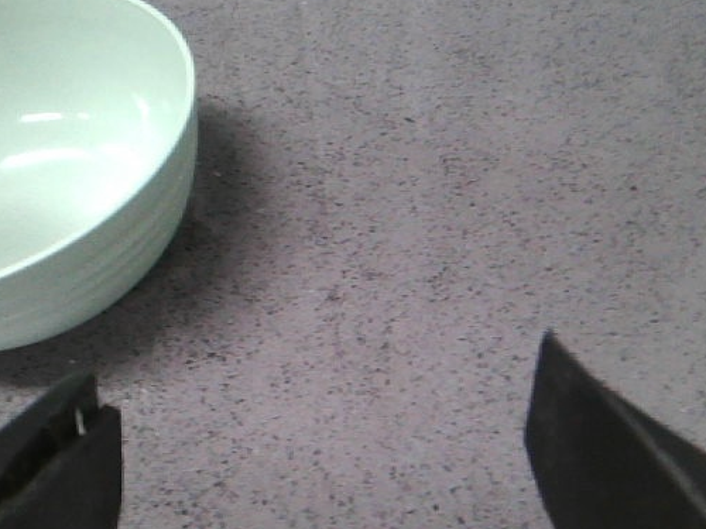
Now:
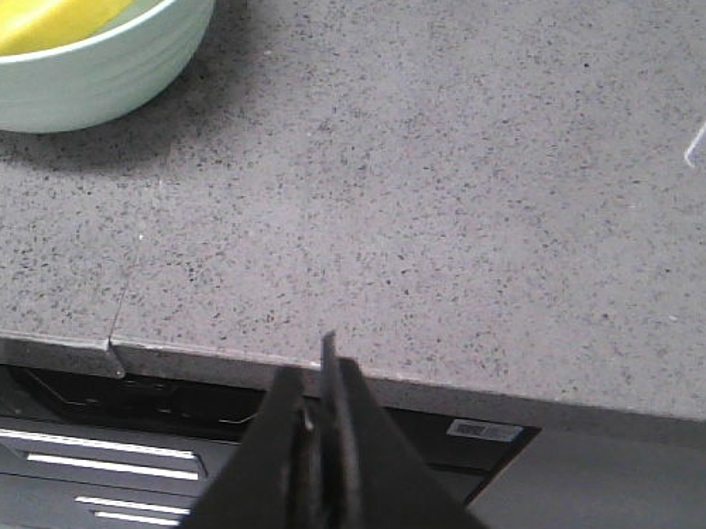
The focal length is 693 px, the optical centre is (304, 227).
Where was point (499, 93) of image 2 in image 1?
[535, 234]
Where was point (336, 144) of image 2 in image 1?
[350, 318]
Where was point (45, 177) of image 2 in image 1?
[8, 397]
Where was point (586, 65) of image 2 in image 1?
[633, 188]
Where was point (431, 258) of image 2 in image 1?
[486, 467]
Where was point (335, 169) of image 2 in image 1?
[351, 352]
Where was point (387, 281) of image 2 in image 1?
[434, 506]
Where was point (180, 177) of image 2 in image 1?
[166, 380]
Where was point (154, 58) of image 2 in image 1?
[119, 258]
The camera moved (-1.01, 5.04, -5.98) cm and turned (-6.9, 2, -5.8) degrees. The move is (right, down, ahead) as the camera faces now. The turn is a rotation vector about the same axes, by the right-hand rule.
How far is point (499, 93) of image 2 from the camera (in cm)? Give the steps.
Match in image 1: (535, 234)
Lens distortion: small
With the camera's turn undone = (535, 234) rotated by (6.9, -2, 5.8) degrees = (512, 173)
Disparity in y = 173 - 93 = 80 px
Pixels from centre = 173 - 227 = -54 px
Depth = (focal length × move down - pixels from centre × move ahead) / disparity = (693 × 5.04 - (-54) × (-5.98)) / 80 = (3492.72 - 322.92) / 80 = 3169.8 / 80 = 39.6 cm
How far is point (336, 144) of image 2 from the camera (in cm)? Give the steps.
Match in image 1: (350, 318)
Lens distortion: small
With the camera's turn undone = (350, 318) rotated by (6.9, -2, 5.8) degrees = (320, 237)
Disparity in y = 237 - 144 = 93 px
Pixels from centre = 237 - 227 = 10 px
Depth = (focal length × move down - pixels from centre × move ahead) / disparity = (693 × 5.04 - 10 × (-5.98)) / 93 = (3492.72 - (-59.8)) / 93 = 3552.52 / 93 = 38.2 cm
